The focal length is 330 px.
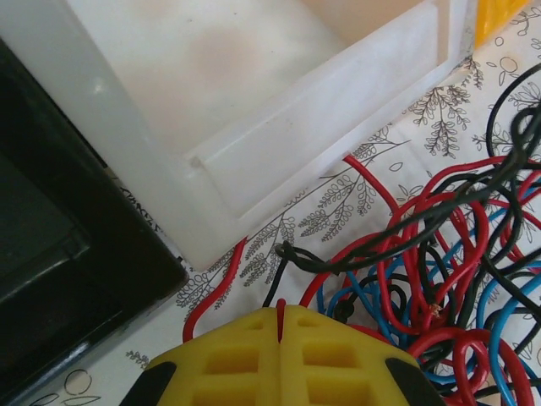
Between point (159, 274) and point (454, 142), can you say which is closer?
point (159, 274)

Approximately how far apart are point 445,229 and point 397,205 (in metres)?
0.021

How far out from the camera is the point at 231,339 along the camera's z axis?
0.073 m

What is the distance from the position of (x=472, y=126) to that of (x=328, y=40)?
0.075 metres

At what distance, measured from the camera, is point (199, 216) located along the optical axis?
7.4 cm

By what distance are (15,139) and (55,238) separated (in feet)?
0.064

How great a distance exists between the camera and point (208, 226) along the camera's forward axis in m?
0.077

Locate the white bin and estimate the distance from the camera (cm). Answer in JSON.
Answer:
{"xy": [254, 144], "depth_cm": 8.0}

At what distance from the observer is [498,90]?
0.153m

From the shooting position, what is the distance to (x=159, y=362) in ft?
0.213

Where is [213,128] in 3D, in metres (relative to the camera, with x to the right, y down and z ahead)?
(-0.023, -0.029, 0.126)

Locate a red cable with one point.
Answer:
(280, 307)

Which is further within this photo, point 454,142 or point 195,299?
point 454,142

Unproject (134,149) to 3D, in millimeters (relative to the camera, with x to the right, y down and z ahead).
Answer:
(-26, -10, 62)

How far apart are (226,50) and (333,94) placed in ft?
0.225

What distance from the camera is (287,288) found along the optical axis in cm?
11.4

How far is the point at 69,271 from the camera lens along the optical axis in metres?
0.066

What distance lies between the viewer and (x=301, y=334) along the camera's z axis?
0.242 feet

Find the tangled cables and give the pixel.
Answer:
(439,279)

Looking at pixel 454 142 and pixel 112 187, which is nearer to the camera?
pixel 112 187
